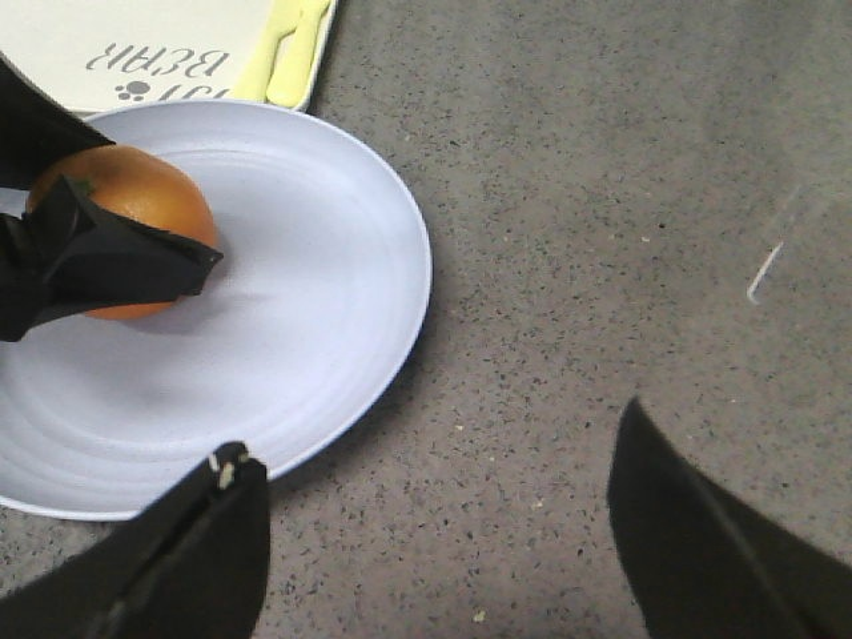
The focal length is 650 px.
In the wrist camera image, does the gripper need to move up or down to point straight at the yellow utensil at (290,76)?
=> From the wrist cam's viewpoint, getting the tool on the yellow utensil at (290,76) means going up.
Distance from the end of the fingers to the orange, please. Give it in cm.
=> The gap from the gripper tips to the orange is around 20.6 centimetres.
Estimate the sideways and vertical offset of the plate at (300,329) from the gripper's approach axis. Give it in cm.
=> To line the gripper up with the plate at (300,329) in its own frame, it should move 6.0 centimetres left and 4.4 centimetres down.
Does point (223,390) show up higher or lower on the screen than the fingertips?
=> Point (223,390) is higher in the photo.
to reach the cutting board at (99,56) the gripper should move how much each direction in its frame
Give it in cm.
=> In the end effector's own frame, reaching the cutting board takes a move of 20.8 centimetres left, 7.1 centimetres up and 34.4 centimetres forward.
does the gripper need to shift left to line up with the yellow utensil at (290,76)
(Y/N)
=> Y
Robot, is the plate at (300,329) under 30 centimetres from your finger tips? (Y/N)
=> Y
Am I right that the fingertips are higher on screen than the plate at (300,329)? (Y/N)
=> N.
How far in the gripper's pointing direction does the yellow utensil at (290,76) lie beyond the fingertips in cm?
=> In the gripper's forward direction, the gap from the tips to the yellow utensil at (290,76) measures 32.4 centimetres.
